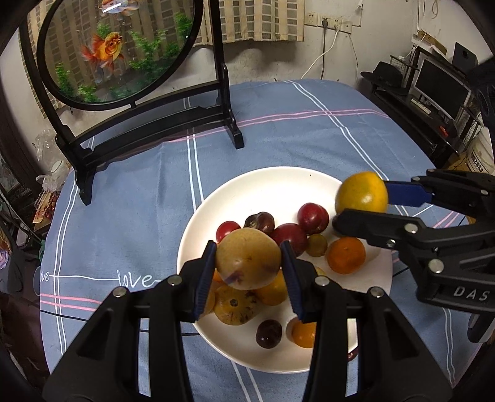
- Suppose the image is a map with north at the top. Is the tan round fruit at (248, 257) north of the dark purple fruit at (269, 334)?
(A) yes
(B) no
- A
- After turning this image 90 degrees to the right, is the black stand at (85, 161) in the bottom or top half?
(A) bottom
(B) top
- B
